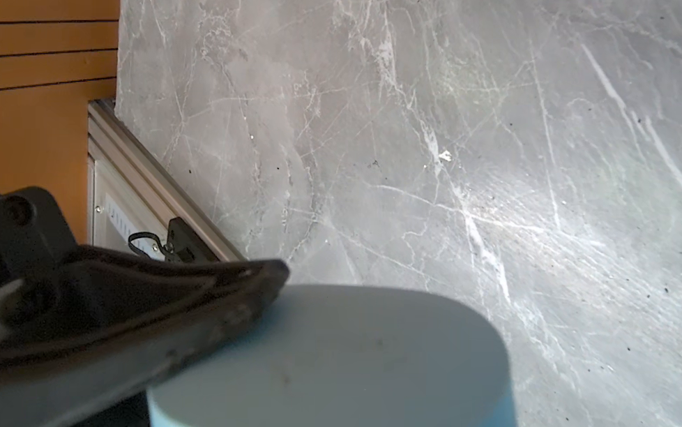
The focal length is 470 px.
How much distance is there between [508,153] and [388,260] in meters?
0.114

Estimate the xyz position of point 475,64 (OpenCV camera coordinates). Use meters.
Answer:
(0.072, -0.076, 0.245)

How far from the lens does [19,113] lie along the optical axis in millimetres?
541

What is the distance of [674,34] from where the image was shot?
18.5 centimetres

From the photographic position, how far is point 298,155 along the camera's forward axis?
35.8 cm

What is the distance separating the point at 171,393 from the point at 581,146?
0.213m

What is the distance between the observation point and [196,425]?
68 mm

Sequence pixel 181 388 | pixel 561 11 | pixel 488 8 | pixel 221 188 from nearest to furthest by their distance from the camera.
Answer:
1. pixel 181 388
2. pixel 561 11
3. pixel 488 8
4. pixel 221 188

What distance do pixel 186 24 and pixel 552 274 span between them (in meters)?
0.352

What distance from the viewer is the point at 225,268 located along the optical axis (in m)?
0.094

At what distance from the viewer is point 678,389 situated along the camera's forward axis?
23.0cm

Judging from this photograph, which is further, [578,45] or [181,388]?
[578,45]

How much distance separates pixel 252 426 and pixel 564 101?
211 millimetres

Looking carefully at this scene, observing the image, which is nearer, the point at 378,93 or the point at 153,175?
the point at 378,93

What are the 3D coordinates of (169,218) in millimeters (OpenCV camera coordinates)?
(-191, 2, 528)

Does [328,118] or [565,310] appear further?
[328,118]

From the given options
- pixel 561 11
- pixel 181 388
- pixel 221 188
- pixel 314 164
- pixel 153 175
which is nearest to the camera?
pixel 181 388

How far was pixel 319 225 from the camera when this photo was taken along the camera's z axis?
365 mm

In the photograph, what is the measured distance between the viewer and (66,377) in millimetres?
75

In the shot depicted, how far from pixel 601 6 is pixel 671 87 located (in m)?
0.044

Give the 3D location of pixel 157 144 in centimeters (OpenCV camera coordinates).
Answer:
(-19.9, -7.2, 50.4)

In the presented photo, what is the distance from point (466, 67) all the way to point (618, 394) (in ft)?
0.575

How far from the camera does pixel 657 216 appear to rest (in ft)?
0.694
